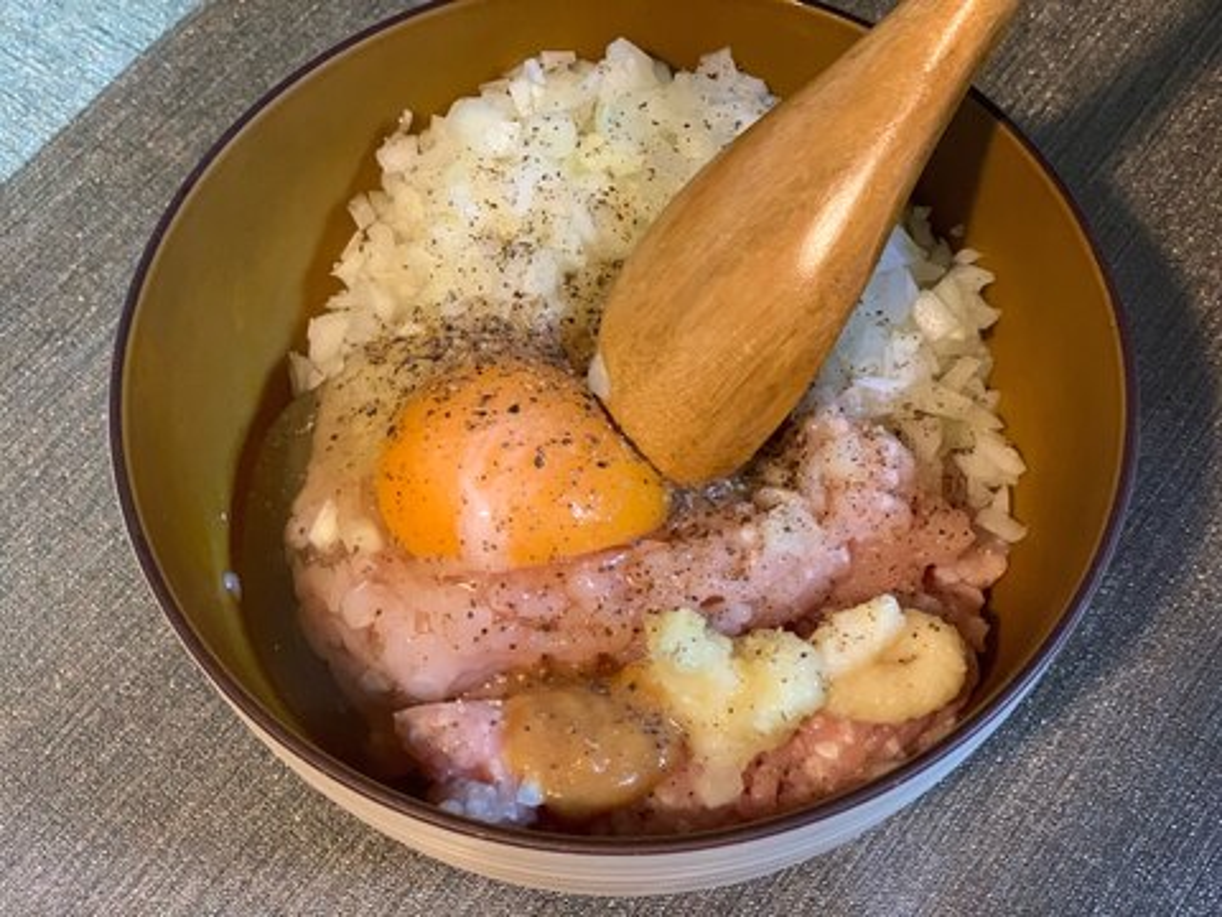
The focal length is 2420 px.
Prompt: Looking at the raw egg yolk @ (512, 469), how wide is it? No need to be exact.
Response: 4 centimetres

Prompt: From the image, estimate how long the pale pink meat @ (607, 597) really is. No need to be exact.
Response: 10 centimetres

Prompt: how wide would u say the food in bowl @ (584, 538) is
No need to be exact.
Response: 11 centimetres

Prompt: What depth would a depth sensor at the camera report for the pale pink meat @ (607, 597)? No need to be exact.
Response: 36 centimetres

